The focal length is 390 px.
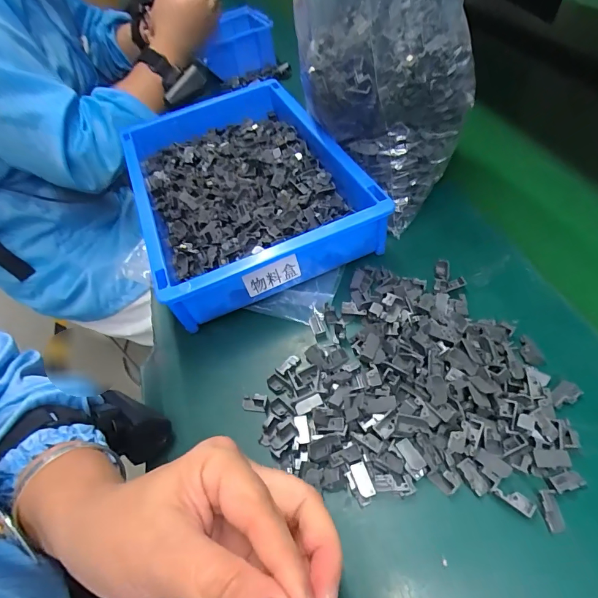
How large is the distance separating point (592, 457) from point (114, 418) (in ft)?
1.066

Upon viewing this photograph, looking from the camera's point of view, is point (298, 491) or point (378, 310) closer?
point (298, 491)

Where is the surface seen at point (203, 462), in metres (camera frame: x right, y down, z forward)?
(-0.043, 0.073, 0.174)

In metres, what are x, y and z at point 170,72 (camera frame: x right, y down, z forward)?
(-0.191, -0.335, 0.579)

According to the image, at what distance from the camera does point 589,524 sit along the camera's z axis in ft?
0.768

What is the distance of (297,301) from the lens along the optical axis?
0.369m

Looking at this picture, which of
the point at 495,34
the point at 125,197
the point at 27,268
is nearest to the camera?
the point at 495,34

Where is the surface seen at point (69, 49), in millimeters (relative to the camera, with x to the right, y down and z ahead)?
(-378, -411, 645)

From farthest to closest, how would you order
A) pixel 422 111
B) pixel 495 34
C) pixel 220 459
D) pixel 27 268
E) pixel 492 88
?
pixel 27 268
pixel 492 88
pixel 495 34
pixel 422 111
pixel 220 459

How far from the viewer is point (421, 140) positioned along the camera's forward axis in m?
0.372

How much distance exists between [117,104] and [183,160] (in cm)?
17.4

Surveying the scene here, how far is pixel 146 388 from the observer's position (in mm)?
342

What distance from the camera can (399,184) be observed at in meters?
0.389

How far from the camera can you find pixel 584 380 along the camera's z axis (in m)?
0.281

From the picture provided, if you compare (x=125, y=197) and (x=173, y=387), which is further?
(x=125, y=197)

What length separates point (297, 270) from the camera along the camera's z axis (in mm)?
354

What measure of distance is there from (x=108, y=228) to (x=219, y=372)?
0.511m

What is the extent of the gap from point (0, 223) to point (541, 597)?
83.9 cm

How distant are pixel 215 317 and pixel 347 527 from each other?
7.92 inches

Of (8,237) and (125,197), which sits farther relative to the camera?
(125,197)

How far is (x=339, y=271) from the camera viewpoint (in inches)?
14.70

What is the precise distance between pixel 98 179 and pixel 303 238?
0.406 m

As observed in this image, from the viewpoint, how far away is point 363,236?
0.344 m
